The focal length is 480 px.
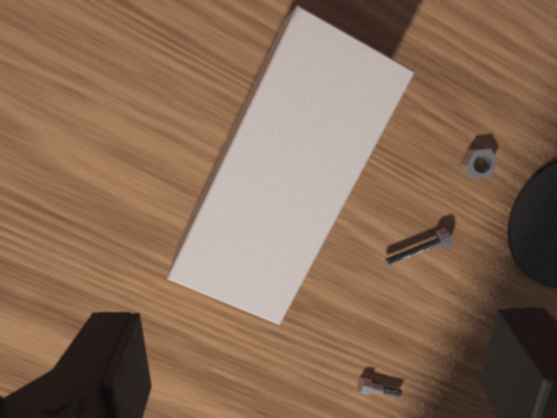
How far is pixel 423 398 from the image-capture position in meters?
0.311

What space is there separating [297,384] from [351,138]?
16.5cm

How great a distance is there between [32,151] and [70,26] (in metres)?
0.066

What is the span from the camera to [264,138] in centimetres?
21.1

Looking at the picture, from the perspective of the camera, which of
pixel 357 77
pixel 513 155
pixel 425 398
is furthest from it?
pixel 425 398

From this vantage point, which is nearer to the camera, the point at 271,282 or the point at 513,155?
the point at 271,282

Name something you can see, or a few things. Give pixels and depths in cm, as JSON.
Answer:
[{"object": "box", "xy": [288, 165], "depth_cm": 21.5}, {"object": "bolt", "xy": [439, 240], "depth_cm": 27.6}, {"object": "nut", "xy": [486, 165], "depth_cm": 27.2}]

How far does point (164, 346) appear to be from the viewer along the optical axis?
28.2cm

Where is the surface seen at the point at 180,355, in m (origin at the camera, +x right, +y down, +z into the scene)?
(-0.058, 0.088, 0.284)

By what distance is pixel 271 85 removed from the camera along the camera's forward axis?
20.6 centimetres

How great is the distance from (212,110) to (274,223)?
0.074 m

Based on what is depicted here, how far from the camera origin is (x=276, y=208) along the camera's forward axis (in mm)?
219

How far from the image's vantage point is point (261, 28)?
0.803ft

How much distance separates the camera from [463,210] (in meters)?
0.282

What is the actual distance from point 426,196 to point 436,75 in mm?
68

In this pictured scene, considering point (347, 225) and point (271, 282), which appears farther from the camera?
point (347, 225)

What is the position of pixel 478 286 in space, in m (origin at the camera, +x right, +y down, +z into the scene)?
(0.124, 0.048, 0.295)

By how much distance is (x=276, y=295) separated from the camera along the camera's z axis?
0.230 meters
